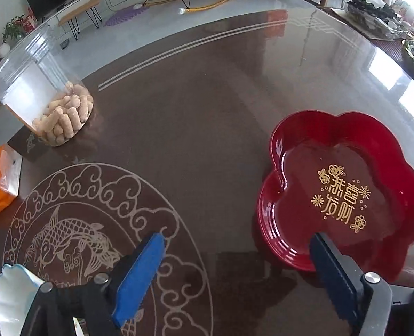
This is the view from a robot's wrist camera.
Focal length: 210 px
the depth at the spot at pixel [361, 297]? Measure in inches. 2 inches
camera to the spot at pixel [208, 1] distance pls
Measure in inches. 57 inches
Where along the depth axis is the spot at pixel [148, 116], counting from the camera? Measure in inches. 10 inches
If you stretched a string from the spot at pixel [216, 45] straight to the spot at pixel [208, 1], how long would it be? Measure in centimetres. 166 centimetres
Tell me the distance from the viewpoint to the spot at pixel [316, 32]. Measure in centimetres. 32 centimetres
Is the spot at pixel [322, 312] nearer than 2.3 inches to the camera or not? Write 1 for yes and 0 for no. 0
